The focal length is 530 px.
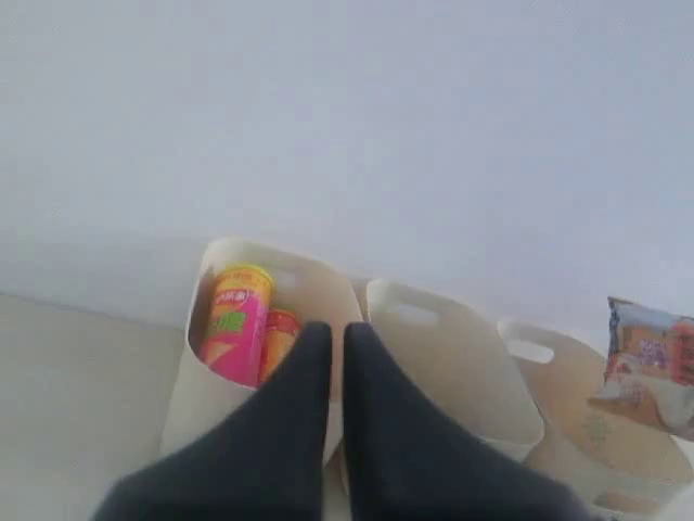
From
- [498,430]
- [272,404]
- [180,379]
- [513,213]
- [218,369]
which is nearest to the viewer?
[272,404]

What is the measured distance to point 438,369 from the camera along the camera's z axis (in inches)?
28.47

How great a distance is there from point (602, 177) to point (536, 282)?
0.521 ft

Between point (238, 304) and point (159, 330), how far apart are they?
5.91 inches

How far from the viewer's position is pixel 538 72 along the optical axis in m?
0.562

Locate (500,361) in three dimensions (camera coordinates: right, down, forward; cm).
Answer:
(18.4, 14.8, 63.3)

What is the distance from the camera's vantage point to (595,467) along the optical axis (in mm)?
520

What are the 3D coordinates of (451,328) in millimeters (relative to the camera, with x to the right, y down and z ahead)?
(143, 123, 715)

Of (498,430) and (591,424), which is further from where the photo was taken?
(591,424)

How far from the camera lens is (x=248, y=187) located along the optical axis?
604mm

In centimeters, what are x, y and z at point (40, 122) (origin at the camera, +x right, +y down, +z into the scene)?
(-30.8, -11.6, 54.7)

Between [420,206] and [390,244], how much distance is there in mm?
62

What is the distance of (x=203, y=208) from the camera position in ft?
2.009

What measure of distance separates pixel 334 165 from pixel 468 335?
0.945ft

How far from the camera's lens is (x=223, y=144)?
57.5 centimetres

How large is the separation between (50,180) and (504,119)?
49.5 centimetres

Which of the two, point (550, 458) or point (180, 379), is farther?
point (550, 458)

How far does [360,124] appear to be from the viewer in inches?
22.65

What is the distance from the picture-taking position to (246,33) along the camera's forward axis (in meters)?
0.519

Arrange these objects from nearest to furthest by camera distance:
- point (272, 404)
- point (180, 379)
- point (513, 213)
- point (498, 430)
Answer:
point (272, 404), point (180, 379), point (498, 430), point (513, 213)

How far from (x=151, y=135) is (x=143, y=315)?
23.4 cm

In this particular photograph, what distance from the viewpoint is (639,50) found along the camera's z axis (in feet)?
1.845
